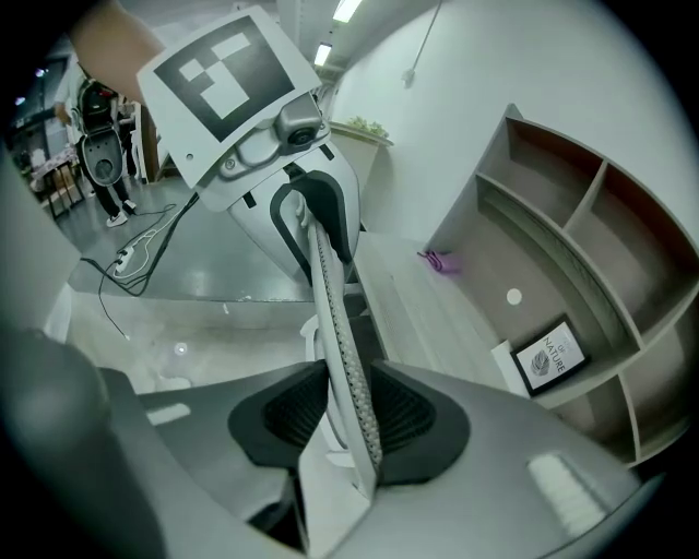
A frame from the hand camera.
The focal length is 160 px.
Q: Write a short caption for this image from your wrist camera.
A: A wide-angle gripper view of a pale strip held between the jaws, beside a wooden desk with shelves.
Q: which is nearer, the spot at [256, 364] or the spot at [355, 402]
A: spot at [355, 402]
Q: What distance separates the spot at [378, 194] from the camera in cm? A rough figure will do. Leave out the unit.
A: 115
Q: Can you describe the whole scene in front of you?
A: The view is a fisheye shot of an indoor room with white walls, a grey floor and ceiling lights. A gripper holds a long, pale strip in the middle, near another white device bearing a black-and-white square marker. A wooden desk with shelves stands on the right, while cables lie on the floor and a person stands in the background on the left.
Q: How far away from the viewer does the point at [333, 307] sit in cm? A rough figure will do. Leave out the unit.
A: 11
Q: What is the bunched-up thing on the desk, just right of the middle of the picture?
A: It looks like a small piece of purple cloth.
